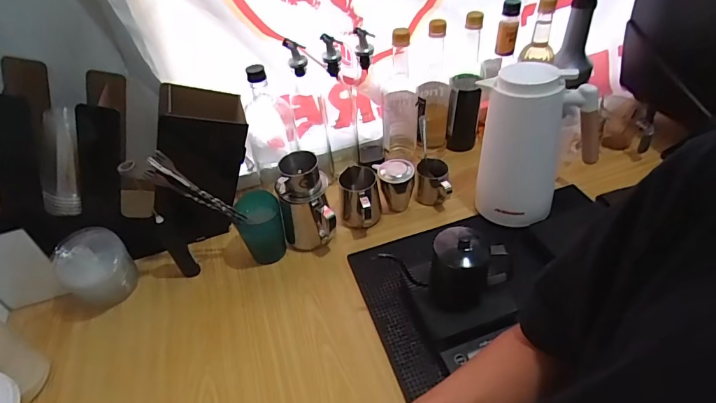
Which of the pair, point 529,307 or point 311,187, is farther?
point 311,187

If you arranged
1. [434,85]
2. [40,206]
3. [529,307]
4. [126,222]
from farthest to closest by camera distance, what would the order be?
[434,85], [126,222], [40,206], [529,307]

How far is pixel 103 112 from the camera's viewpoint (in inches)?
22.34

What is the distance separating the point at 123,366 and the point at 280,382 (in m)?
0.226

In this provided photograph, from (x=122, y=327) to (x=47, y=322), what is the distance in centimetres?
12.6

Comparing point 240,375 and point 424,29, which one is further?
point 424,29

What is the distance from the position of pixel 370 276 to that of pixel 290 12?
459mm

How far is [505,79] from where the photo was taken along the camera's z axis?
61.7 cm

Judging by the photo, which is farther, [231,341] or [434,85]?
[434,85]

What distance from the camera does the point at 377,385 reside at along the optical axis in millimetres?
550

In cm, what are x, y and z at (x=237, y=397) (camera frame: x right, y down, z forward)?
(-16.4, 26.6, 56.5)

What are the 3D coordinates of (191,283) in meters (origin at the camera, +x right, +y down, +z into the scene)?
(-0.277, 0.135, 0.690)

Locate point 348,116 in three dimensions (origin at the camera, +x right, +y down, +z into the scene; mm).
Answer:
(-18, -165, 806)

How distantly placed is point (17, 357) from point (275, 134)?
49.8 cm

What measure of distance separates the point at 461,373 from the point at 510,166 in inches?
14.94

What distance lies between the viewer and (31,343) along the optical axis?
61.0cm

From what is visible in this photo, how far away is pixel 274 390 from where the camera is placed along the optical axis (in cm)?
56.7

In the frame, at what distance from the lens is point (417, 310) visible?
2.004 feet

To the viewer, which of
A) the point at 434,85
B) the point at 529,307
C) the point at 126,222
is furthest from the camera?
the point at 434,85

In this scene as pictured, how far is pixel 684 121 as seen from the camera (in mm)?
810

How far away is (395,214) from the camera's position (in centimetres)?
76.2

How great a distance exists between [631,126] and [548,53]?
0.225 metres

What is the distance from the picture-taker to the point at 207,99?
0.691 metres
